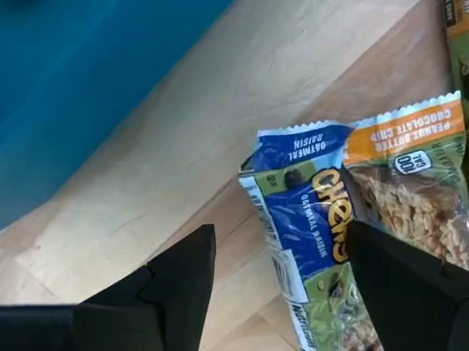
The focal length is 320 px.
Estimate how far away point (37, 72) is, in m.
0.108
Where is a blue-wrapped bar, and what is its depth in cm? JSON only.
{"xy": [307, 218], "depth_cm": 9.6}
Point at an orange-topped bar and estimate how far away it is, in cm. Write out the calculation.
Location: (411, 178)
Edge pixels: (354, 199), (465, 183)
Size in pixels = sqrt((465 - 354)**2 + (199 - 183)**2) = 112 px
Physical size ~ 3.5 cm
Depth = focal length * physical size / size in pixels = 320 * 3.5 / 112 = 10.0 cm
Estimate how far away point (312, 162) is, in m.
0.094
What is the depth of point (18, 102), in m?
0.111
